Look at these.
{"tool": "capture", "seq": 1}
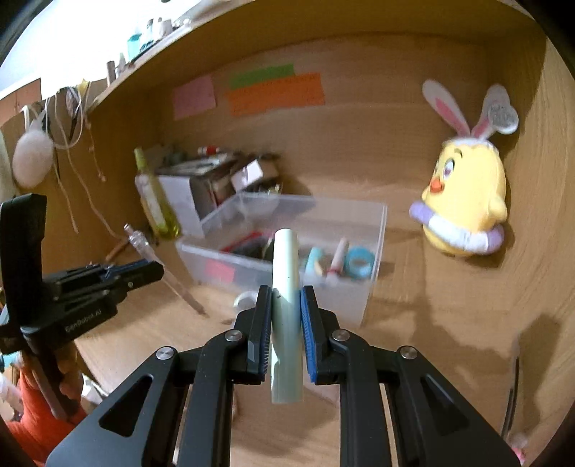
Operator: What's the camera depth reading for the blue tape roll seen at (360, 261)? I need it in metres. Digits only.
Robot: 0.268
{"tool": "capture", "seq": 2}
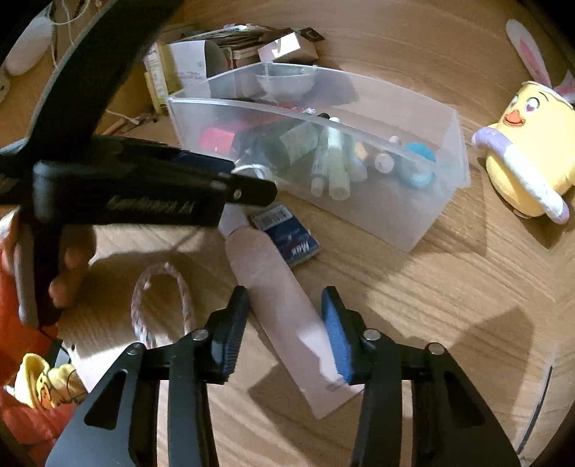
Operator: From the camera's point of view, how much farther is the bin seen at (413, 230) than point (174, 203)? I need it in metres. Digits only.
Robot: 0.050
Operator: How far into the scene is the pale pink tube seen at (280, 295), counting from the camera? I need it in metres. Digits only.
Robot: 0.113
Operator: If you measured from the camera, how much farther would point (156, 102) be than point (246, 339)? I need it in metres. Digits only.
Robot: 0.201
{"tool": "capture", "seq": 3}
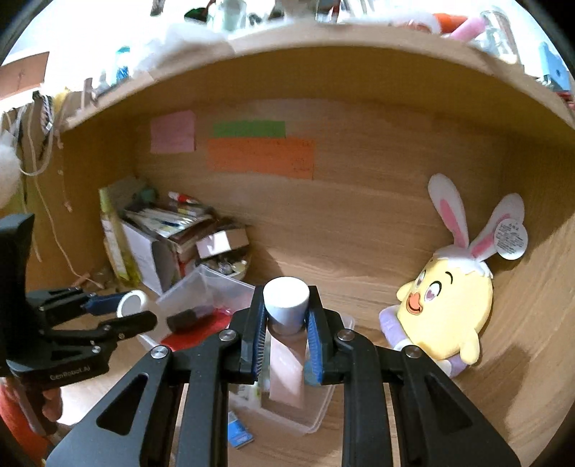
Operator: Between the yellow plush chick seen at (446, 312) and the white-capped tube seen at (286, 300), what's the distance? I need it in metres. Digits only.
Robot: 0.221
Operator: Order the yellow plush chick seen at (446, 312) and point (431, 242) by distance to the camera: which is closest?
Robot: yellow plush chick seen at (446, 312)
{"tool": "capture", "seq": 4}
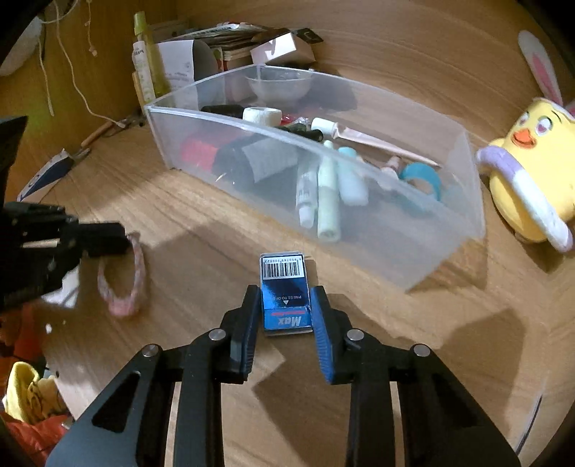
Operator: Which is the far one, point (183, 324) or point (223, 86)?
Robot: point (223, 86)
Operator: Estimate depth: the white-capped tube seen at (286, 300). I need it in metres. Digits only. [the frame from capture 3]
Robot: 0.101
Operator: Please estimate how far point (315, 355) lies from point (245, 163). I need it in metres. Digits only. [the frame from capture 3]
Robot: 0.351
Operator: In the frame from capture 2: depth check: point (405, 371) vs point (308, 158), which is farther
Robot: point (308, 158)
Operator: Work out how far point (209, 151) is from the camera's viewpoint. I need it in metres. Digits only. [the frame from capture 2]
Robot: 0.202
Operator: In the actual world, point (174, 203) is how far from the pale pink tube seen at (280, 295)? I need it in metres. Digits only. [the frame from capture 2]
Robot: 0.069
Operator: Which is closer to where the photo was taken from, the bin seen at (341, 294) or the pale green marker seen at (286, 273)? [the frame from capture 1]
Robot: pale green marker
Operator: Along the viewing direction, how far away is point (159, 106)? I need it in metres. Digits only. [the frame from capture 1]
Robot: 0.464
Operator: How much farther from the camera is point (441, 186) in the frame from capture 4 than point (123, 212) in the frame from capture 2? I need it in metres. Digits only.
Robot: 0.079
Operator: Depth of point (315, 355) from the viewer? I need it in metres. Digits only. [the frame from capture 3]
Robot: 0.072
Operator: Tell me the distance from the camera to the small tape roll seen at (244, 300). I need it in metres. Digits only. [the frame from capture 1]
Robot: 0.256
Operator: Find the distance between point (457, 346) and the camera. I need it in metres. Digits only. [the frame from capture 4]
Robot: 0.102
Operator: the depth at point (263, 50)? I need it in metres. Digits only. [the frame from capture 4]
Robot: 0.231
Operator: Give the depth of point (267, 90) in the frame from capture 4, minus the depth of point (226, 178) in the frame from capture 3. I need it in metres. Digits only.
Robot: -0.150
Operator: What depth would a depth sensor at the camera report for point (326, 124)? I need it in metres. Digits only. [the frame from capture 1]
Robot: 0.366
